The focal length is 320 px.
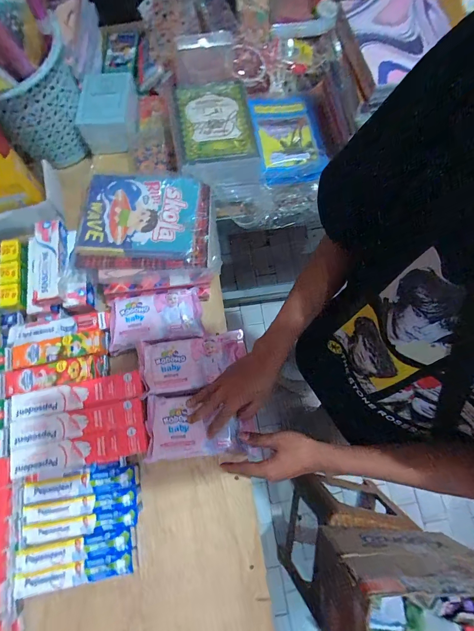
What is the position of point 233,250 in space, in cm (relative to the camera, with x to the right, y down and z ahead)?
(-1.5, -30.0, 147.3)

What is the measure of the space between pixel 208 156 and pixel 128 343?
38.5 centimetres

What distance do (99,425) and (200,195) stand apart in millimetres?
458

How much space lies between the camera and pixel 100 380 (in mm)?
570

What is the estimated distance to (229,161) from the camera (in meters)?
0.609

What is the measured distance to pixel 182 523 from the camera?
0.564m

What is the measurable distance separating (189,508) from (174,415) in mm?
177

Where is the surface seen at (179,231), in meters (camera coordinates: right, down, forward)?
(-0.105, -0.153, 0.579)

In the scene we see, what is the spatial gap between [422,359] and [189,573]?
1.727 ft

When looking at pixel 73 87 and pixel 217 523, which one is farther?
pixel 73 87

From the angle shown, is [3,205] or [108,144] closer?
[3,205]

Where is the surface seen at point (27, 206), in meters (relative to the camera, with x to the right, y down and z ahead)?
(-0.423, -0.220, 0.644)

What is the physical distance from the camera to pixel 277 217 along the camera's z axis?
0.718 metres

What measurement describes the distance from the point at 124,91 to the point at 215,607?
1.022 meters

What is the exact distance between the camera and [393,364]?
38.2cm

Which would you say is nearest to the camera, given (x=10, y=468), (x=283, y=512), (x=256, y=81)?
(x=10, y=468)

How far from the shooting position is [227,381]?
0.499 m

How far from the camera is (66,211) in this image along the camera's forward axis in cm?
71.6

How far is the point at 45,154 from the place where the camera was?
0.705m

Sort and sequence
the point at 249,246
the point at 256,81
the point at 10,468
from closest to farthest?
the point at 10,468, the point at 256,81, the point at 249,246

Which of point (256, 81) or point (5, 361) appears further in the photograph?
point (256, 81)

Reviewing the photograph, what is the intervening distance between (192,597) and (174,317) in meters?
0.477

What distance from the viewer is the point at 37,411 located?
0.549 meters
